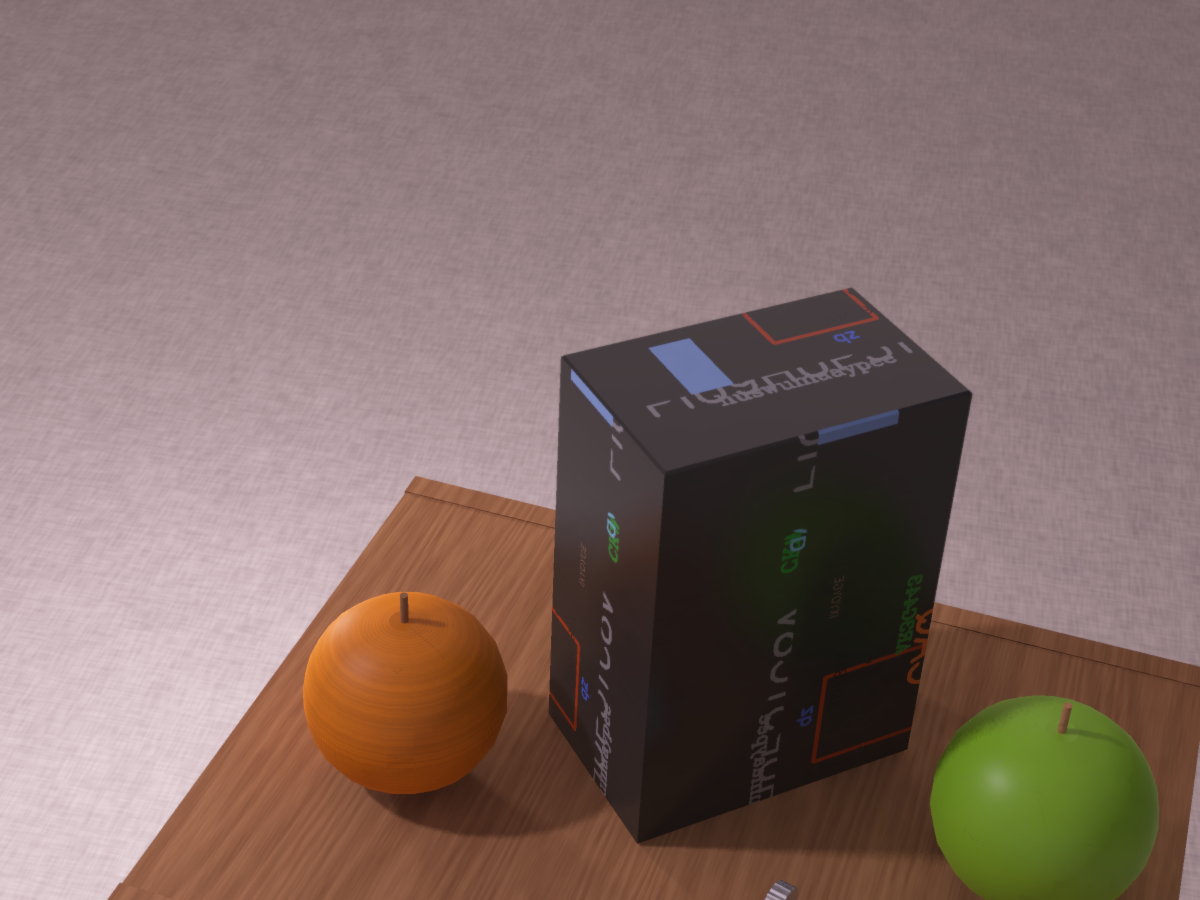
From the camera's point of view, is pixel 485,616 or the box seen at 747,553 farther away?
pixel 485,616
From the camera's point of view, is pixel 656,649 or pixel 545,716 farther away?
pixel 545,716
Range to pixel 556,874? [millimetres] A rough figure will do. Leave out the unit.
591
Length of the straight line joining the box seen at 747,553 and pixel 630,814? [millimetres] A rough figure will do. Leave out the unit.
102
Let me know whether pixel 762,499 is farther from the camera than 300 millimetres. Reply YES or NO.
YES.
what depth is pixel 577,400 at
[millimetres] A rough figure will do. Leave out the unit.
562
